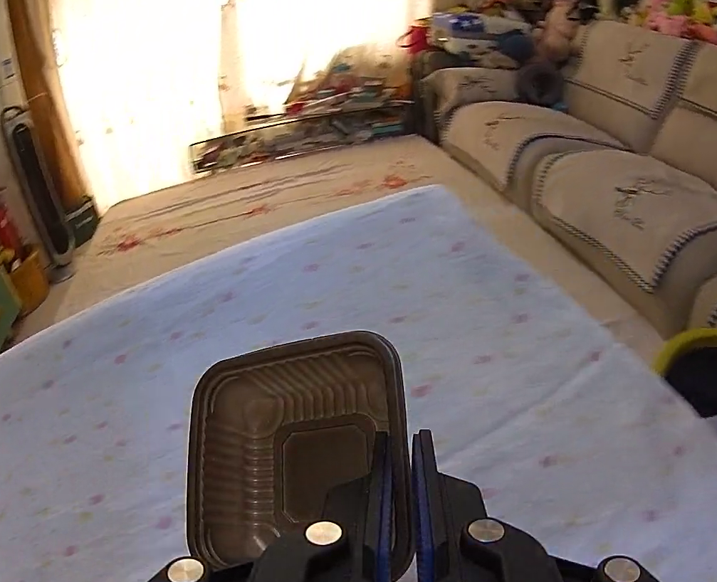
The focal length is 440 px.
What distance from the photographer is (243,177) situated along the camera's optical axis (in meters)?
2.17

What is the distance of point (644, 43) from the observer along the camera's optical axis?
1.37m

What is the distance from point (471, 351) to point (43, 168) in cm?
241.0

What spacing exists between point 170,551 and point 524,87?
221.4 centimetres

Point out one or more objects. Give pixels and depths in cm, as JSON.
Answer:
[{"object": "white dotted cloth", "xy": [115, 443], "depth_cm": 23.6}, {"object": "brown plastic food tray", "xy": [286, 436], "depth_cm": 13.1}]

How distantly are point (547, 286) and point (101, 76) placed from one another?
2.76 meters

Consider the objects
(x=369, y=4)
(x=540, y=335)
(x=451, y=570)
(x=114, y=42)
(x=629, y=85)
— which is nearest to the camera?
(x=451, y=570)

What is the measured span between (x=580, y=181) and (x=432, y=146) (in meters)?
1.15

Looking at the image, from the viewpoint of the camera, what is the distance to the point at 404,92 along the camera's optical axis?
2482mm

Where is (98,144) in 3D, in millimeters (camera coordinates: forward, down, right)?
(2260, -945, -1606)

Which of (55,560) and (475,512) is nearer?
(475,512)

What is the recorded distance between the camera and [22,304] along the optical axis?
5.523 feet

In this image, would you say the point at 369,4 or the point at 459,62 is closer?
the point at 459,62

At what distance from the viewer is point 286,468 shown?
0.412ft

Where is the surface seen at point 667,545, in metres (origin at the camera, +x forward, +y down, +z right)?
(0.149, 0.122, 0.152)

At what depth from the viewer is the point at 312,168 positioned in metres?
2.13

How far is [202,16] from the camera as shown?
2.08m

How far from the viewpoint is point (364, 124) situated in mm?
2379
